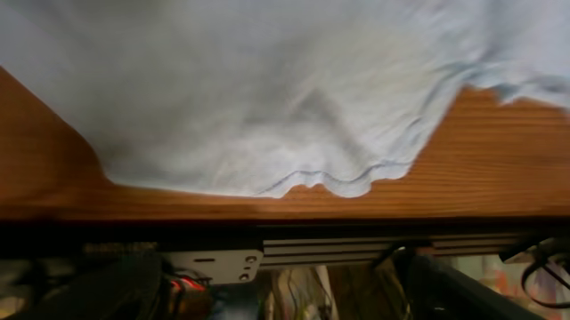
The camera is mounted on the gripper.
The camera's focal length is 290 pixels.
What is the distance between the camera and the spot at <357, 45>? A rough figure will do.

~13 centimetres.

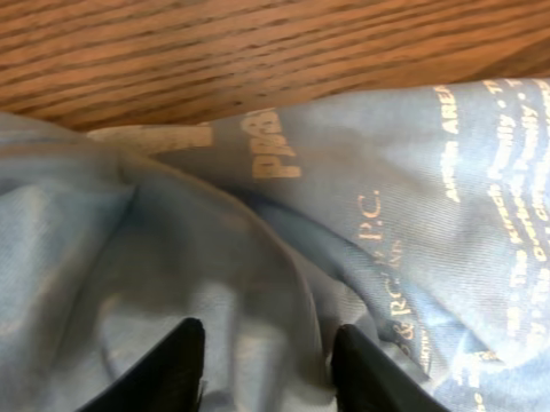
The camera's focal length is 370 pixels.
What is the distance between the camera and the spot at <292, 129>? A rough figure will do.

~12 centimetres.

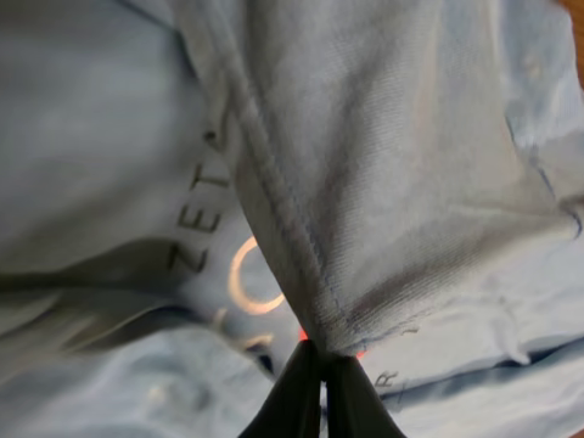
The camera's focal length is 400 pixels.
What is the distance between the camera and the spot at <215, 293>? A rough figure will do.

~17 centimetres.

